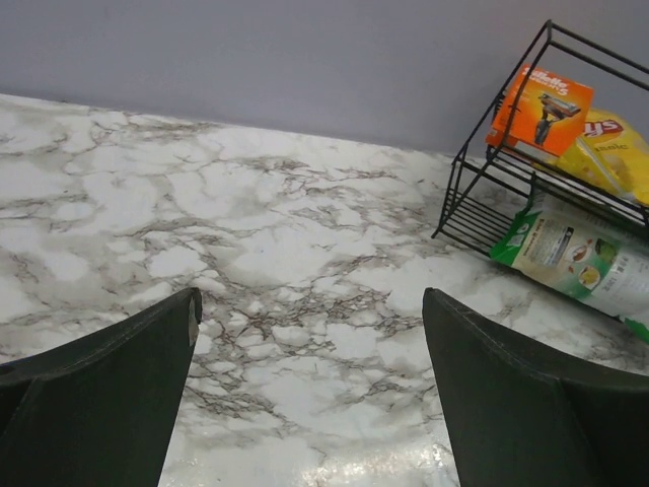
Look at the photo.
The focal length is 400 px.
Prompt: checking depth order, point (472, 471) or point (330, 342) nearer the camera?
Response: Point (472, 471).

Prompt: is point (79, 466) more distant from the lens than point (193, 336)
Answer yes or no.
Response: No.

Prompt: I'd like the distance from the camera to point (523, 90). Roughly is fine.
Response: 0.52 m.

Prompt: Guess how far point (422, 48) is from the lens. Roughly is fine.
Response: 0.55 m.

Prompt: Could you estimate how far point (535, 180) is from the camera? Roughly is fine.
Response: 0.47 m.

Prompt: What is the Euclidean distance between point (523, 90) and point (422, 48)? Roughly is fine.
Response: 0.15 m.

